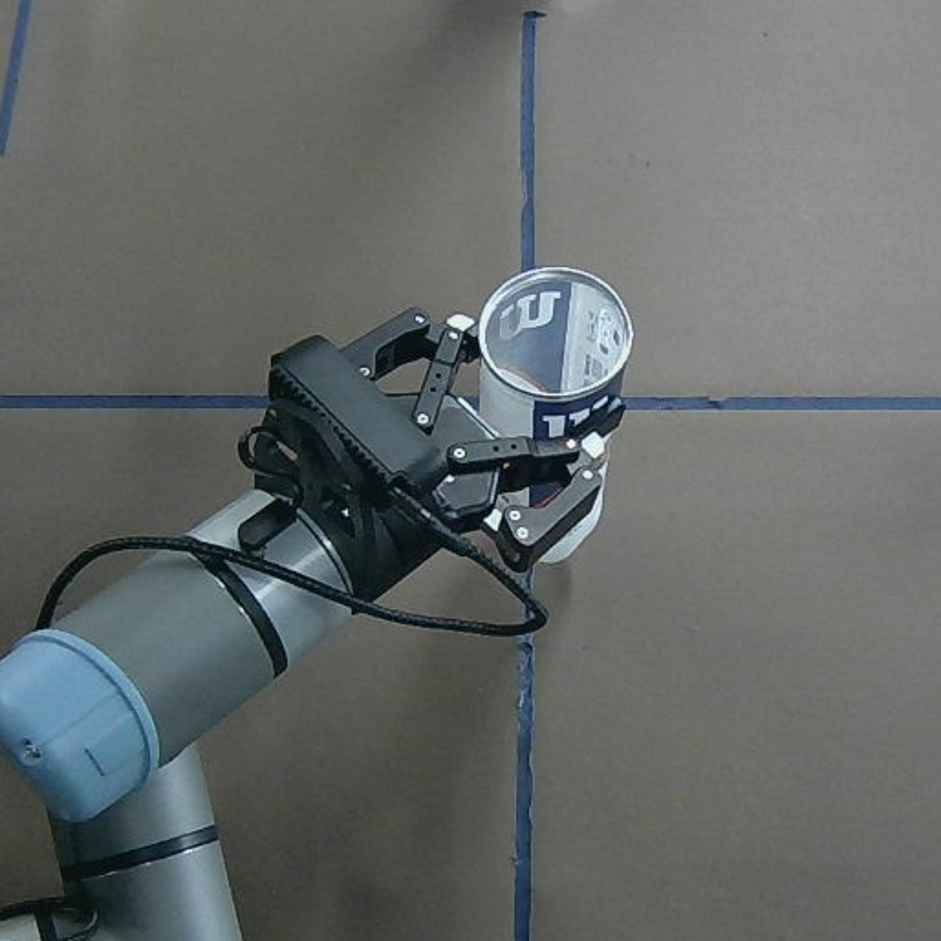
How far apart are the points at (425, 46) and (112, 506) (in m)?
0.442
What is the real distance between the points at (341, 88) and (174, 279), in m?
0.203
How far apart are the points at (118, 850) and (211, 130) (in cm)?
60.1
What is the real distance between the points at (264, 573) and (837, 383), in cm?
49.8
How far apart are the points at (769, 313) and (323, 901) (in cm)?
50.9
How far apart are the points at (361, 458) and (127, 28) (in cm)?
67.6
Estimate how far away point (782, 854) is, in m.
0.788
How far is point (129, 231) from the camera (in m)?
0.942
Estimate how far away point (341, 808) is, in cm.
79.6
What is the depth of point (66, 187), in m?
0.953
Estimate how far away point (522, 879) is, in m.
0.783
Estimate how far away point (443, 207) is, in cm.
95.4
